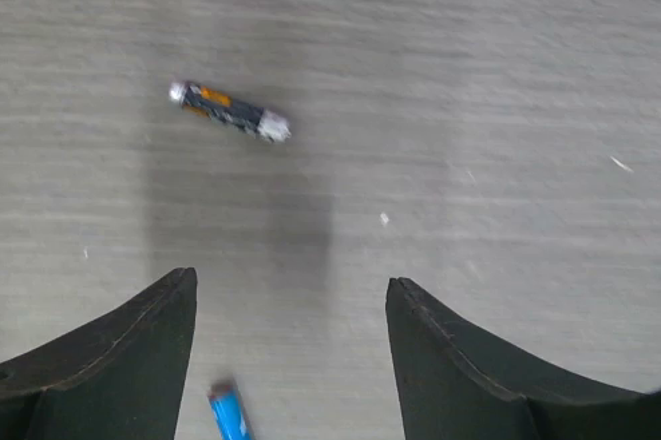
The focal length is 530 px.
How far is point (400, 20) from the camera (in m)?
0.188
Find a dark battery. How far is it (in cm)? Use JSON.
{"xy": [229, 110], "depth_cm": 18.1}
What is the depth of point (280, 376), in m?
0.208
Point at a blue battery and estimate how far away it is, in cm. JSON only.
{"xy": [236, 435], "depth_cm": 20.1}
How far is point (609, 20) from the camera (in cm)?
19.4
